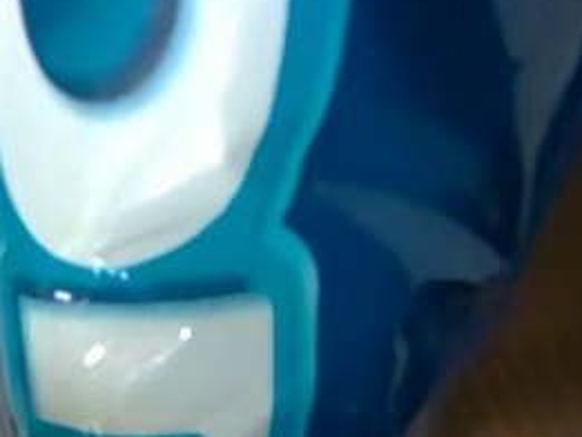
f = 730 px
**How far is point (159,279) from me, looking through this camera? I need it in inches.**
2.1 in.

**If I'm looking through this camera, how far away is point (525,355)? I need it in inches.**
4.1 in.

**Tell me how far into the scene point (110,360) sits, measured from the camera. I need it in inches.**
2.1 in.

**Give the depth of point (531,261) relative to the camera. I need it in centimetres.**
9.8 cm.

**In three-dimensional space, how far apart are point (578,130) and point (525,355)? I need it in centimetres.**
3.1 cm.

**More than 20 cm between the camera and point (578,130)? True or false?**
False.

